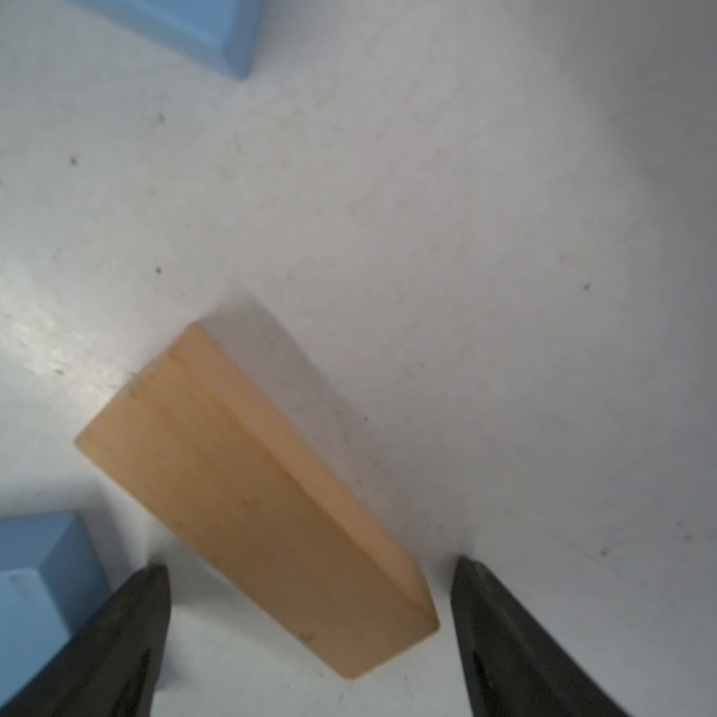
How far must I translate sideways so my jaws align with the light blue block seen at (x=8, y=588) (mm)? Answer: Should be 58 mm left.
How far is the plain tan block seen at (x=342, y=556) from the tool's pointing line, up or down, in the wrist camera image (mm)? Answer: The plain tan block seen at (x=342, y=556) is 24 mm up.
